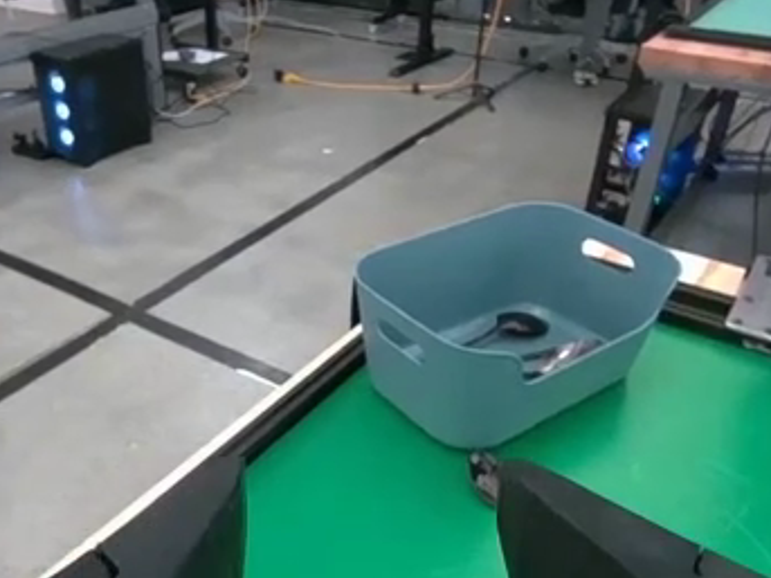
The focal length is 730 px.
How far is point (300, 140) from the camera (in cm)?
347.3
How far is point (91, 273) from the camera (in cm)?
249.5
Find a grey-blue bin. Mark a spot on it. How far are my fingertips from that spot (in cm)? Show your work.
Where the fingertips would meet: at (374, 492), depth ≈ 11.0 cm
Grey-blue bin: at (502, 264), depth ≈ 75.1 cm
Forward = object depth - fingertip depth = 75.1 - 11.0 = 64.1 cm
Right of the fingertips ≈ 19.2 cm
Down from the fingertips ≈ -12.3 cm
Distance = √(forward² + right² + down²) = √(64.1² + 19.2² + (-12.3)²) = 68.0 cm
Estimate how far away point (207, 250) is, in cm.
261.8
